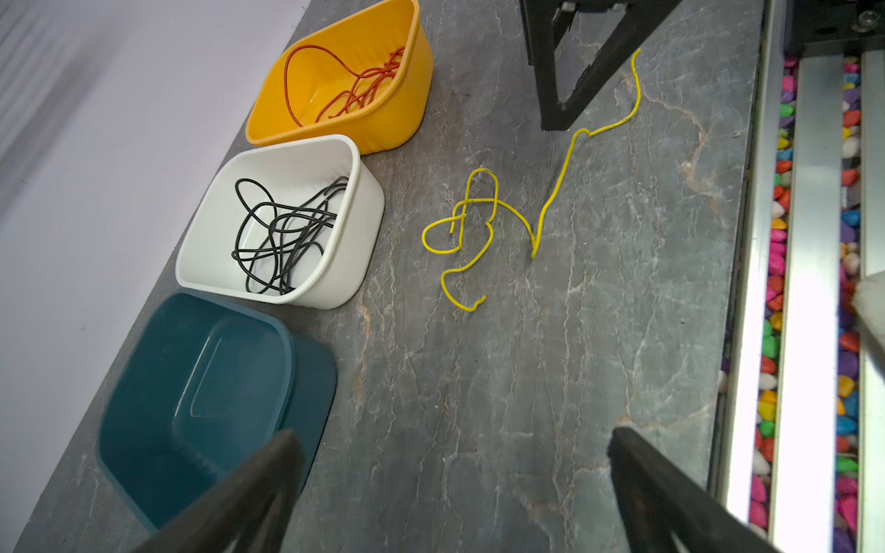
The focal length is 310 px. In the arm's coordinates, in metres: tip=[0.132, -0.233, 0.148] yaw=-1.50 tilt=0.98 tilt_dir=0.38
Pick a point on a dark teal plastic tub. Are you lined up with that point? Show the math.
Dark teal plastic tub: pixel (222, 381)
Where the gripper would land if lowered vertically: (530, 441)
Offset right in the picture ≈ -0.336 m
Offset up in the picture ≈ 0.055 m
Picture right, in the arm's axes = (cos(yaw), sin(yaw)) = (cos(-1.50), sin(-1.50)) = (0.071, -0.997)
Picture up, in the arm's axes = (-sin(yaw), cos(yaw)) = (0.997, 0.071)
Move = offset right · picture right + offset up · picture up = -0.336 · (0.071, -0.997) + 0.055 · (0.997, 0.071) = (0.031, 0.339) m
Goal = tip + move = (0.132, -0.233) + (0.031, 0.339) = (0.163, 0.106) m
Length of the move = √(0.031² + 0.339²) = 0.340 m
Lined up (within 0.02 m)? 0.340 ≥ 0.02, so no
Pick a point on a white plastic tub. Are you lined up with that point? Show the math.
White plastic tub: pixel (296, 167)
Where the gripper would land if lowered vertically: (530, 441)
Offset right in the picture ≈ -0.236 m
Offset up in the picture ≈ 0.273 m
Picture right, in the arm's axes = (cos(yaw), sin(yaw)) = (cos(-1.50), sin(-1.50)) = (0.071, -0.997)
Picture up, in the arm's axes = (-sin(yaw), cos(yaw)) = (0.997, 0.071)
Move = offset right · picture right + offset up · picture up = -0.236 · (0.071, -0.997) + 0.273 · (0.997, 0.071) = (0.255, 0.255) m
Goal = tip + move = (0.132, -0.233) + (0.255, 0.255) = (0.387, 0.022) m
Length of the move = √(0.255² + 0.255²) = 0.361 m
Lined up (within 0.02 m)? 0.361 ≥ 0.02, so no
